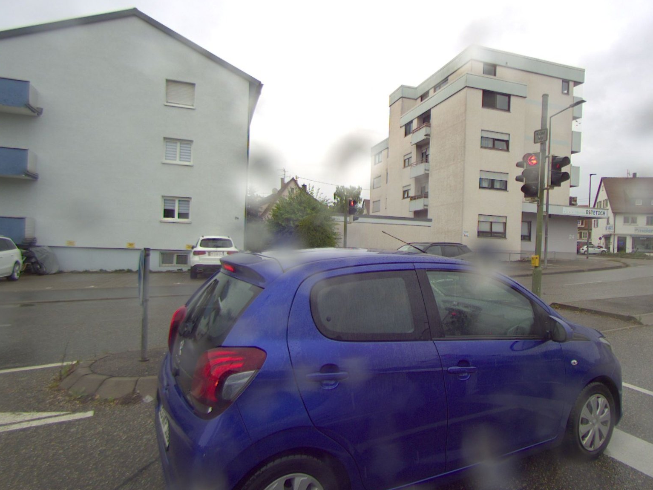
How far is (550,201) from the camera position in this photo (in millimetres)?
30965

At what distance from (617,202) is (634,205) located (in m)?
2.52

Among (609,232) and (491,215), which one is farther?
(609,232)

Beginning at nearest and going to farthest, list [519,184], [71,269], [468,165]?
[519,184], [71,269], [468,165]

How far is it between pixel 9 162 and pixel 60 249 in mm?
3823

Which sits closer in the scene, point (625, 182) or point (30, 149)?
point (30, 149)

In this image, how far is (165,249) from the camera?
2046 cm

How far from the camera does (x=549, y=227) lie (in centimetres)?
3271

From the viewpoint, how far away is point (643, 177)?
220 ft

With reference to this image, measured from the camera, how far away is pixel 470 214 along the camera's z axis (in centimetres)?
2885

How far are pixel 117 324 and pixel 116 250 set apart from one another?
3206mm

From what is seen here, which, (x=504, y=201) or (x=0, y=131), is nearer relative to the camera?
(x=0, y=131)

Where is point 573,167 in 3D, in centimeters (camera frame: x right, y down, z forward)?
(2056, -617, 3332)

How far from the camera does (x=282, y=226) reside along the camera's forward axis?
17.9 m

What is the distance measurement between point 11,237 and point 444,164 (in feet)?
83.9

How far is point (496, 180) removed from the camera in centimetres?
2976

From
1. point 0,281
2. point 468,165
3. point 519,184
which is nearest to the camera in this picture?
point 519,184

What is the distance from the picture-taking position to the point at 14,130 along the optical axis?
1868 cm

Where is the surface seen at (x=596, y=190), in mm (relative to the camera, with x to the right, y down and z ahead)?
(47941, -9255, 70762)

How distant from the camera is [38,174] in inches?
745

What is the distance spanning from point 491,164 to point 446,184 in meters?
3.39

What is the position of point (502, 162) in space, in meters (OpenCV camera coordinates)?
(12.71, -5.71, 29.35)

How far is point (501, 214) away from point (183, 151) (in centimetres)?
2146
